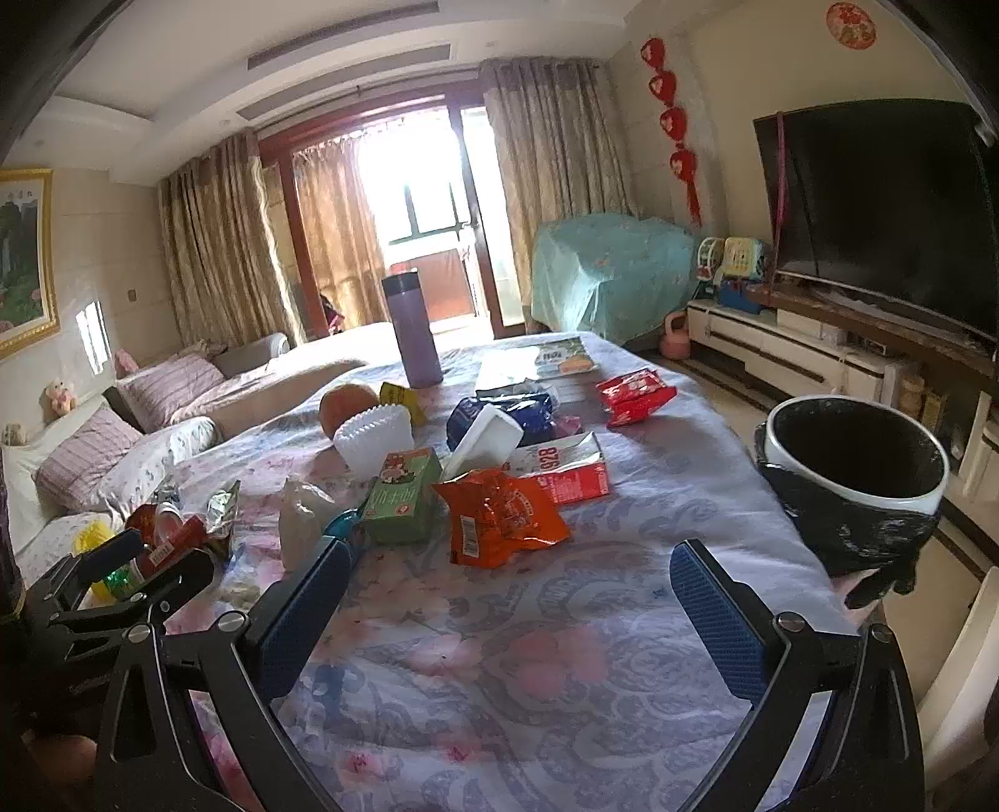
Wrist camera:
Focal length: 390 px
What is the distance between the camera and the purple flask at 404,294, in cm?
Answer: 55 cm
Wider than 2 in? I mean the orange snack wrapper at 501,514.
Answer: yes
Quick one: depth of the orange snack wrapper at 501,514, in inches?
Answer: 10 in
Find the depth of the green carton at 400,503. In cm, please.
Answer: 28 cm
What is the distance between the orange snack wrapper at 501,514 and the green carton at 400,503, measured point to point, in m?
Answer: 0.08 m
